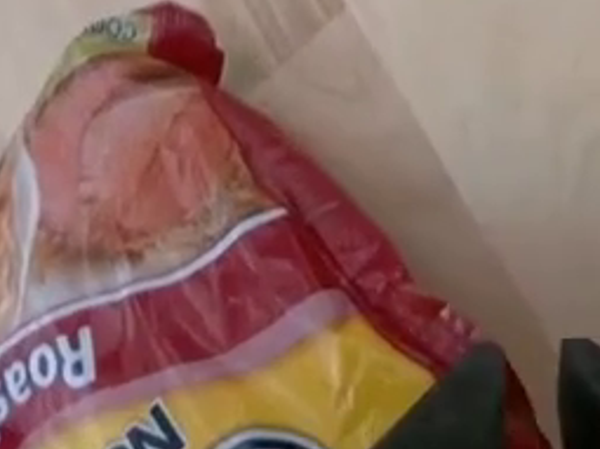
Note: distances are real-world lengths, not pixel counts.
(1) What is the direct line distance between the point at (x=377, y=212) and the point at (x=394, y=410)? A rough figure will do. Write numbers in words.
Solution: five centimetres
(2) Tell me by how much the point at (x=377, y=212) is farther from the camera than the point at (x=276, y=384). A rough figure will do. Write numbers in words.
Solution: four centimetres
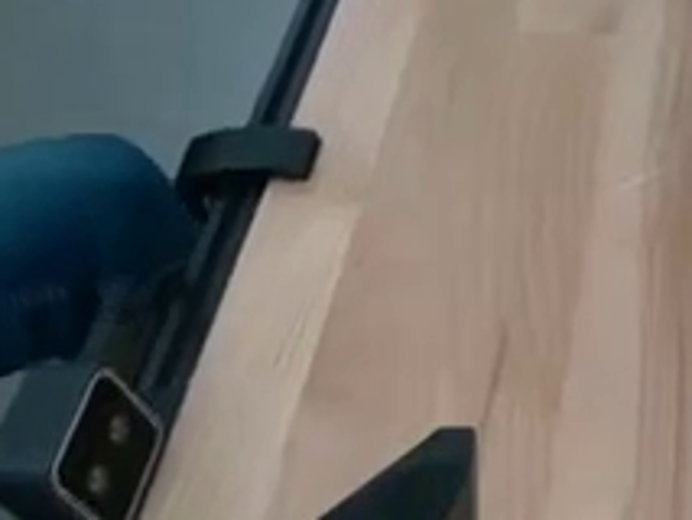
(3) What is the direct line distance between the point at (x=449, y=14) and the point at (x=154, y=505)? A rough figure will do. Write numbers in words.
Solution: twenty-six centimetres
